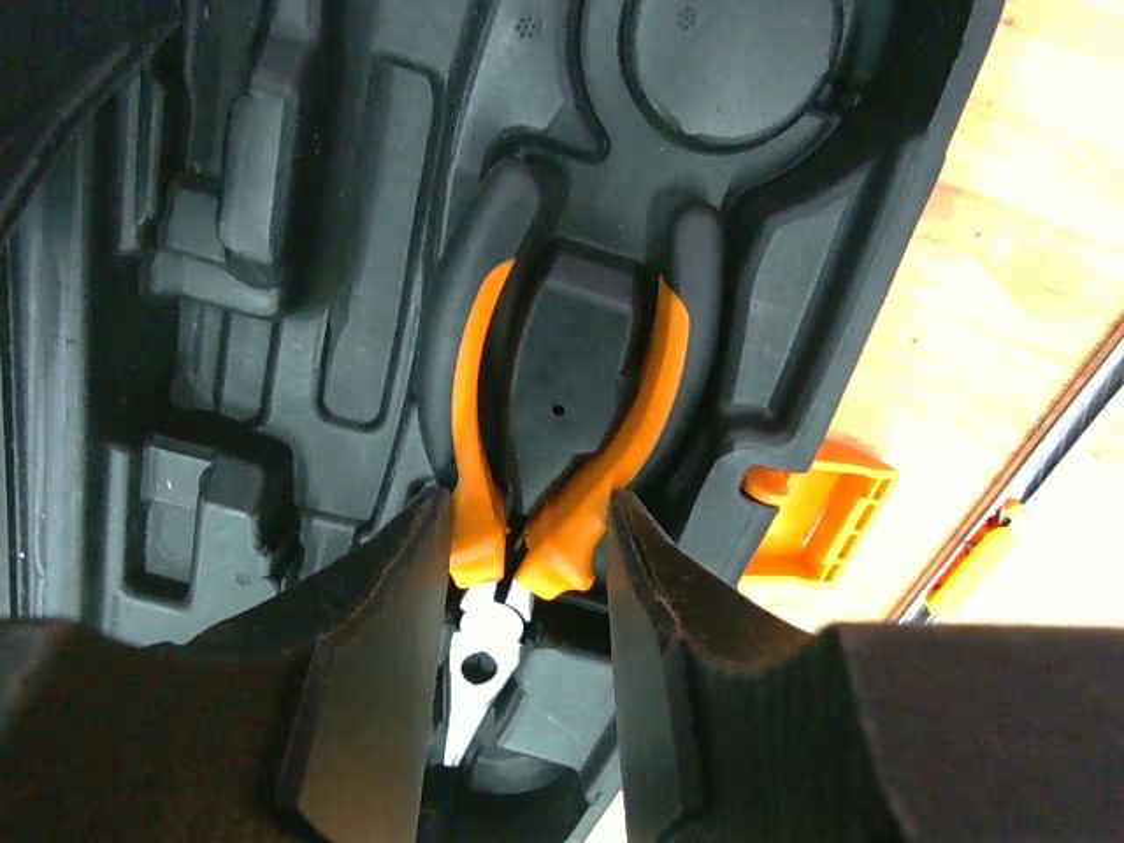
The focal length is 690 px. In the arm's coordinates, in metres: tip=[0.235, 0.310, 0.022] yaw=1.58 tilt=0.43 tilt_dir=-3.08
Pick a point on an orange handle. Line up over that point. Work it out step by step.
Orange handle: at (564, 534)
Spot straight below the gripper: (527, 505)
Gap right in the picture: about 0.009 m
Gap up in the picture: about -0.004 m
Picture right, in the arm's axes = (cos(yaw), sin(yaw)) = (cos(1.58), sin(1.58)) = (-0.009, 1.000)
Picture up, in the arm's axes = (-sin(yaw), cos(yaw)) = (-1.000, -0.009)
Move = gap right * picture right + gap up * picture up = 0.009 * (-0.009, 1.000) + (-0.004) * (-1.000, -0.009) = (0.004, 0.009) m
Goal = tip + move = (0.235, 0.310) + (0.004, 0.009) = (0.239, 0.319) m
Length of the move = sqrt(0.004^2 + 0.009^2) = 0.010 m
Lined up before moving (within 0.02 m)? 0.010 < 0.02, so yes
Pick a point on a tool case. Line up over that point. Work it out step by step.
Tool case: at (264, 206)
Spot straight below the gripper: (527, 505)
Gap right in the picture: about -0.045 m
Gap up in the picture: about 0.063 m
Picture right, in the arm's axes = (cos(yaw), sin(yaw)) = (cos(1.58), sin(1.58)) = (-0.009, 1.000)
Picture up, in the arm's axes = (-sin(yaw), cos(yaw)) = (-1.000, -0.009)
Move = gap right * picture right + gap up * picture up = -0.045 * (-0.009, 1.000) + 0.063 * (-1.000, -0.009) = (-0.063, -0.046) m
Goal = tip + move = (0.235, 0.310) + (-0.063, -0.046) = (0.172, 0.264) m
Length of the move = sqrt((-0.063)^2 + (-0.046)^2) = 0.078 m
Lined up before moving (within 0.02 m)? 0.078 >= 0.02, so no
